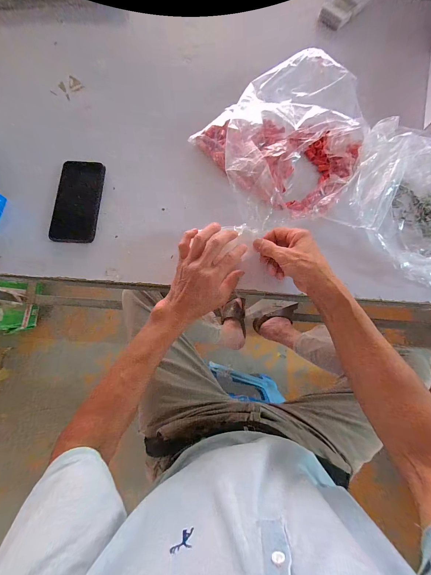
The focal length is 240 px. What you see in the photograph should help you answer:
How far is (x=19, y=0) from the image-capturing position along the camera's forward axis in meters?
0.547

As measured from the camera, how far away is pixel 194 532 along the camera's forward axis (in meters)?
0.241

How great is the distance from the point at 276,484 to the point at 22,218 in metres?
0.653

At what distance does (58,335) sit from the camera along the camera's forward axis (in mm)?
1204

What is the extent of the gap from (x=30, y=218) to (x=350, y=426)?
80.9 cm

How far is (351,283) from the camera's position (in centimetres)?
44.5

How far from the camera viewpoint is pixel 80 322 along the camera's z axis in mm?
1223

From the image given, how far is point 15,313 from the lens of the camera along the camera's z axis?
106.7 centimetres

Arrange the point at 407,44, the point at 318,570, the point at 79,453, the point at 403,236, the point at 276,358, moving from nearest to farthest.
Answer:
the point at 318,570 → the point at 79,453 → the point at 403,236 → the point at 407,44 → the point at 276,358

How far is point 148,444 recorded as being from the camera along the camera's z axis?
489 mm

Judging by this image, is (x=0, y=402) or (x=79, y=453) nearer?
(x=79, y=453)

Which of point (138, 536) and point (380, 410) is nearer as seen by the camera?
point (138, 536)

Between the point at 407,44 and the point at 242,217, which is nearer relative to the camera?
the point at 242,217

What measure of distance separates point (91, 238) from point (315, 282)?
37.5cm

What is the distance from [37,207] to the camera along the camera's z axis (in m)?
0.518

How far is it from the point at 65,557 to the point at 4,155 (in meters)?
0.646

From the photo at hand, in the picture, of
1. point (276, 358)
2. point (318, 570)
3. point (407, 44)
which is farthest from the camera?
point (276, 358)

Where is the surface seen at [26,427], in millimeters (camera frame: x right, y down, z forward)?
(-962, 711, 1235)

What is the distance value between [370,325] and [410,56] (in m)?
0.742

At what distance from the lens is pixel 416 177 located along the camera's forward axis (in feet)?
1.458

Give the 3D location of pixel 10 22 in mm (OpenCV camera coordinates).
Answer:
(-473, -612, 544)

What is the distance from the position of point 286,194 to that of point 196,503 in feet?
1.589

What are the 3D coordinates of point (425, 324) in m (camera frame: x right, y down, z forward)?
(1.018, 0.179, 1.171)
